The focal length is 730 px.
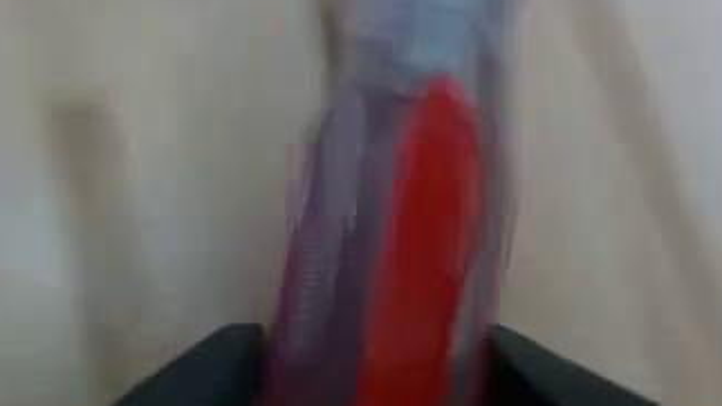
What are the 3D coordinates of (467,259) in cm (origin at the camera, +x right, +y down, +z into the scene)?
(1.2, 0.6, 8.4)

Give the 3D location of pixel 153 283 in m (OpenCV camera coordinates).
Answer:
(-0.028, 0.011, 0.095)

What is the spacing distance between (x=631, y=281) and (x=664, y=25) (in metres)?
0.039

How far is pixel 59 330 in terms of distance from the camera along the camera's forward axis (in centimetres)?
9.2

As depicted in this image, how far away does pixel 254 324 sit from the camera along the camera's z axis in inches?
3.91

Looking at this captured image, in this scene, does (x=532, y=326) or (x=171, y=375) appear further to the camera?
(x=532, y=326)

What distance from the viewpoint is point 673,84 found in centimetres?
11.4

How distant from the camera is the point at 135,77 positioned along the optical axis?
9.8 cm

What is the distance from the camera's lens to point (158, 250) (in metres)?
0.096

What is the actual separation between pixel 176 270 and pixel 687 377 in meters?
0.075

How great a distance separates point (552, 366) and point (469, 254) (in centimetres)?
1.8

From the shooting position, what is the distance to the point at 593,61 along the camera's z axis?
0.368 ft

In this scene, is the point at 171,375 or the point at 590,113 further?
the point at 590,113

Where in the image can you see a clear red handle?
(380, 337)

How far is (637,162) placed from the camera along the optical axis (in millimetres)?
111

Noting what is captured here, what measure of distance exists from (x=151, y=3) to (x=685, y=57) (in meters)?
0.080

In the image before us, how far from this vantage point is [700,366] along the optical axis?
0.357 feet
